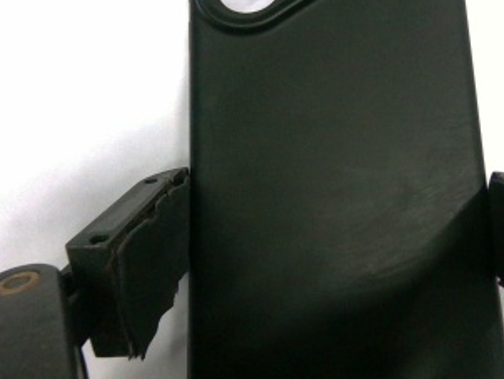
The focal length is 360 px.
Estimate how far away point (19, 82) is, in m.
0.10
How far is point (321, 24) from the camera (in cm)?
9.5
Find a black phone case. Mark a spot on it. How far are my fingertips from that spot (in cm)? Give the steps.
Where the fingertips would meet: at (334, 203), depth ~ 11.4 cm
Black phone case: at (344, 289), depth ~ 8.5 cm
Forward = object depth - fingertip depth = 8.5 - 11.4 = -2.9 cm
Right of the fingertips ~ 0.0 cm
Down from the fingertips ~ 1.8 cm
Distance = sqrt(forward**2 + right**2 + down**2) = sqrt((-2.9)**2 + 0.0**2 + 1.8**2) = 3.4 cm
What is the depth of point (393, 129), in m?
0.09
